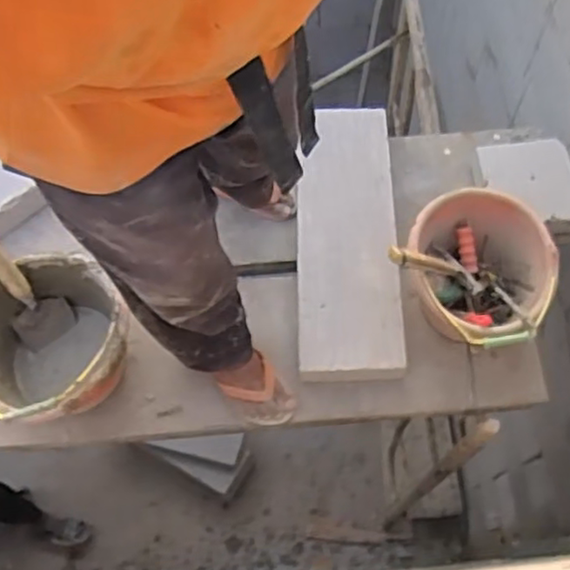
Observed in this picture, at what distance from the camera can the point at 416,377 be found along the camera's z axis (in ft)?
4.299

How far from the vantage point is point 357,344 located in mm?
1279

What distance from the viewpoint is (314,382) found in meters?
1.325

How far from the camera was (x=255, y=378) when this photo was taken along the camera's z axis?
4.222 feet

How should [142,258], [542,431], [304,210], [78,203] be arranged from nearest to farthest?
[78,203] → [142,258] → [304,210] → [542,431]

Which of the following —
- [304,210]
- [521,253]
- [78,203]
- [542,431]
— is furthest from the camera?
[542,431]

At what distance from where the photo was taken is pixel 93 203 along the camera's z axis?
65.0 cm

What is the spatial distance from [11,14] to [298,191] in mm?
1189

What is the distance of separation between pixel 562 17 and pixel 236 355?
1130 mm

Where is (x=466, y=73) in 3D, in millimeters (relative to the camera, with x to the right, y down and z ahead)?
(683, -799, 2392)

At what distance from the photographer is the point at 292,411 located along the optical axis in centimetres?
129.1

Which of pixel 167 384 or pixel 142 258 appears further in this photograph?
pixel 167 384

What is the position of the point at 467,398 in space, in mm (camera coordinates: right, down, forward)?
(366, 226, 1301)

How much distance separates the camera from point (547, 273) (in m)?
1.177

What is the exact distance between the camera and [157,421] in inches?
52.27

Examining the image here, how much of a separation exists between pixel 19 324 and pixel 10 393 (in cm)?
13.3

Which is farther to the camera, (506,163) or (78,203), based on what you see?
(506,163)

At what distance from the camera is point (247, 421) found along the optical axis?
4.217ft

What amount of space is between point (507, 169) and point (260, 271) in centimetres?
60.2

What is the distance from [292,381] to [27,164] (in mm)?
831

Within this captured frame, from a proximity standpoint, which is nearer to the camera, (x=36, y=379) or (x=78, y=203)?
(x=78, y=203)

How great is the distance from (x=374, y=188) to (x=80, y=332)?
0.674 metres

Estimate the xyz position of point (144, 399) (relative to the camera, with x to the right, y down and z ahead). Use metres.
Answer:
(-0.273, 0.223, 1.348)
